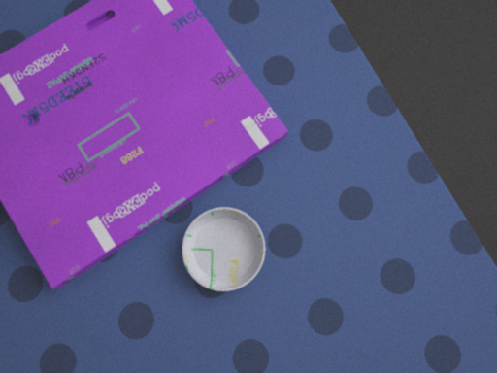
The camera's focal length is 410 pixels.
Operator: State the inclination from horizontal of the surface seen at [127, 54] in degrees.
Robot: 0°
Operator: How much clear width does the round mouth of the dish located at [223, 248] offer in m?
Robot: 0.05 m
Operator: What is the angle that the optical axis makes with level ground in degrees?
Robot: 80°
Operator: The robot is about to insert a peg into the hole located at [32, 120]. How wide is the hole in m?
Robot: 0.01 m
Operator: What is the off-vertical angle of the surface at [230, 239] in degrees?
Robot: 90°
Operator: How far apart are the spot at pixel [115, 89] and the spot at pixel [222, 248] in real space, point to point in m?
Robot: 0.13 m
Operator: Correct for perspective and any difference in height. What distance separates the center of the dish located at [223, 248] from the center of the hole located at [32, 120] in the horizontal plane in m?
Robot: 0.16 m
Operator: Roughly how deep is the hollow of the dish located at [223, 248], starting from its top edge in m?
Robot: 0.01 m
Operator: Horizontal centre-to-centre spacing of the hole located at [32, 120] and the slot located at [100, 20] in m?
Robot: 0.09 m
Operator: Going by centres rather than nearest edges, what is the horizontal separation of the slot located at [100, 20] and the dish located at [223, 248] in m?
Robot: 0.19 m
